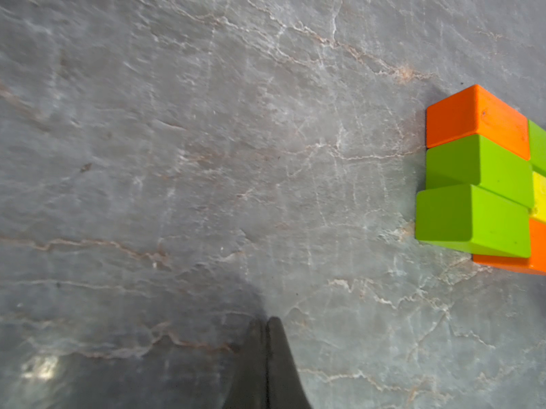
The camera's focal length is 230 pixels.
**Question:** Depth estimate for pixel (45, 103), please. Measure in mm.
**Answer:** 75 mm

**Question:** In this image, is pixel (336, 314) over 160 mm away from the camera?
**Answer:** no

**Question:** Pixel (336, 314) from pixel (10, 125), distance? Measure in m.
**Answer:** 0.15 m

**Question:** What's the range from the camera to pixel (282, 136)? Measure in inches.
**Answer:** 5 in

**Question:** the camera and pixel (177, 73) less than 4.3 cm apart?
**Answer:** no

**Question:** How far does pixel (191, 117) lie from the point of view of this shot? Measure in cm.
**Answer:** 10 cm

